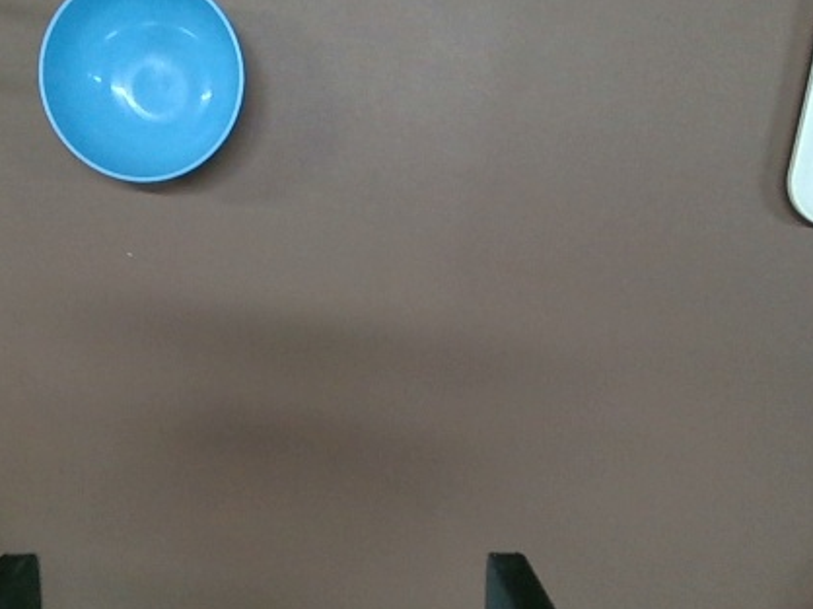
Q1. To aim at the blue bowl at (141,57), where should the TCP go, across and up or down?
[A] 4.3 inches to the right, 7.4 inches down
[B] 4.3 inches to the left, 7.4 inches down
[C] 4.3 inches to the left, 7.4 inches up
[D] 4.3 inches to the right, 7.4 inches up
A1. C

Q2. How far must I push the gripper forward so the fingertips line up with the blue bowl?
[A] 44.8 inches
[B] 14.8 inches
[C] 25.7 inches
A2. B

